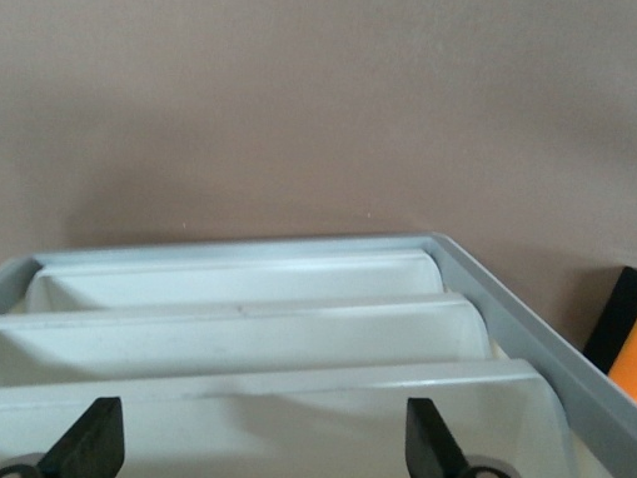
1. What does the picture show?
It shows white, tray-like compartments in a grey frame against a brownish surface, with black gripper fingers at the bottom and a black and orange object at the right edge.
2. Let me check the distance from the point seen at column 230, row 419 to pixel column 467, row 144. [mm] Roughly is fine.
225
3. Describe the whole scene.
A grey-edged frame holds a row of white, tray-like compartments with rounded corners, in front of a plain brownish surface. Two black gripper fingers show at the bottom of the view. At the right edge, part of a black and orange object is visible.
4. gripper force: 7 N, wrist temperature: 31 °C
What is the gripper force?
The gripper force is 7 N.
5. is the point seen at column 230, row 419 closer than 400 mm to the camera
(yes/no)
Yes
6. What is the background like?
The background is a plain, brownish surface with soft shadows on it.
